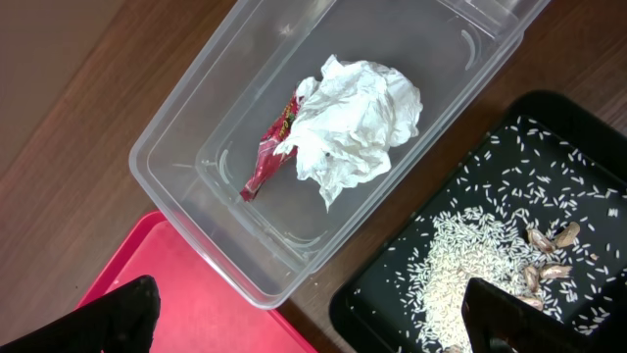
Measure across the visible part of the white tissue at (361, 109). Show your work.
Actual size ~ 13.1 cm
Endpoints: (297, 170), (401, 73)
Size in the image = sqrt((401 - 297)**2 + (170 - 73)**2) = 142 px
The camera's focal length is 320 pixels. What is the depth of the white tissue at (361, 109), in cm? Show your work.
Depth = focal length * actual size / size in the image = 320 * 13.1 / 142 = 29.5 cm
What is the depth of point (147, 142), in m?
0.274
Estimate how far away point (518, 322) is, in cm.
7.0
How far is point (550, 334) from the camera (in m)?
0.062
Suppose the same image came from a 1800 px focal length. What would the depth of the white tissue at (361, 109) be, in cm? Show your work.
Depth = focal length * actual size / size in the image = 1800 * 13.1 / 142 = 166.1 cm
